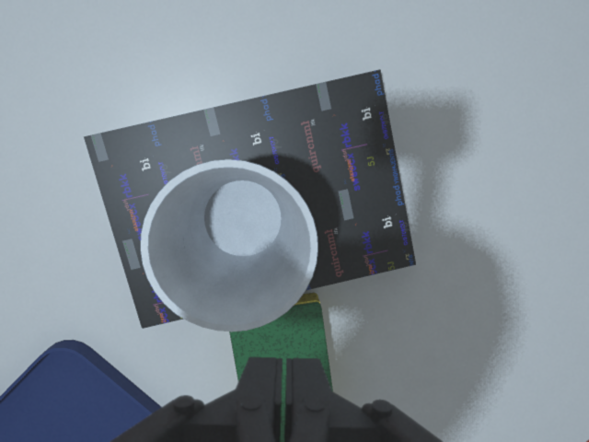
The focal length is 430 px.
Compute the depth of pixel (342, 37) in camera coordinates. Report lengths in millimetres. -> 278 mm.
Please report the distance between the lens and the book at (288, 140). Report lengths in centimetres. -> 26.7 cm.
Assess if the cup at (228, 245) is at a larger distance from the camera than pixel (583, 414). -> No.
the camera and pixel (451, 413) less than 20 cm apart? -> No.
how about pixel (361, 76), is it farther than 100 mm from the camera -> Yes.
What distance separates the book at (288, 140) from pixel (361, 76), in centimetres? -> 5.8 cm.
